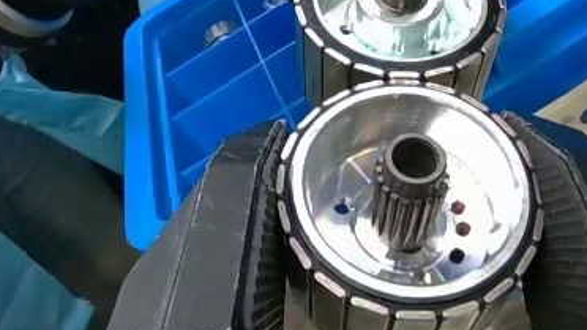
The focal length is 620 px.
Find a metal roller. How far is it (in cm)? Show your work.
Location: (404, 288)
Endpoints: (288, 238), (536, 200)
Size in pixels = √((536 - 288)² + (238 - 200)²) = 251 px
Physical size ≈ 3.3 cm
Depth = focal length · physical size / size in pixels = 620 · 3.3 / 251 = 8.2 cm
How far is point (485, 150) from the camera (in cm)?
8.8
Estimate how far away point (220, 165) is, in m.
0.09
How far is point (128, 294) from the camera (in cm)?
6.7
